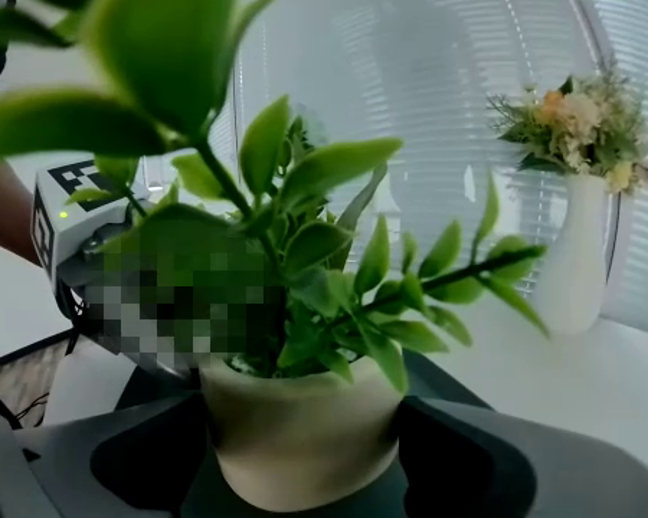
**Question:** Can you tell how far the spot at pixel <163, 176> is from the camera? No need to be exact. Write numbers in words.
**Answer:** one hundred thirty-one centimetres

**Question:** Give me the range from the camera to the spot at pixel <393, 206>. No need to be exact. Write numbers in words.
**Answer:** fifty-three centimetres

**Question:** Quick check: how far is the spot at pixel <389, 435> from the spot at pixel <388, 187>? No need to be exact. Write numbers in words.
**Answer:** fifty-four centimetres

